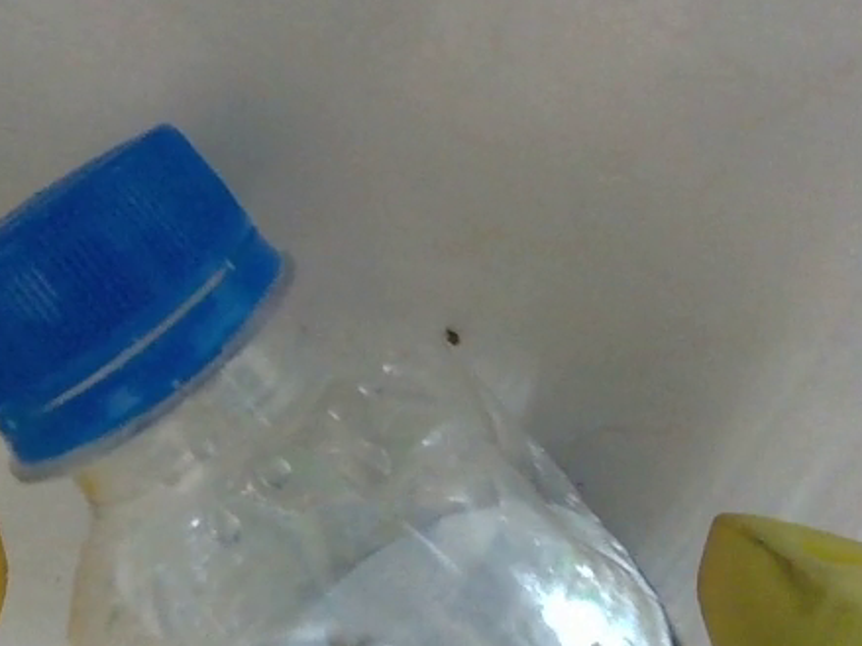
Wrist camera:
- Give me the in-plane correction for aiming the gripper at the blue cap.
A. left 2.1 cm / down 4.4 cm B. right 2.1 cm / up 4.4 cm C. right 2.1 cm / down 4.4 cm D. left 2.1 cm / up 4.4 cm
- D
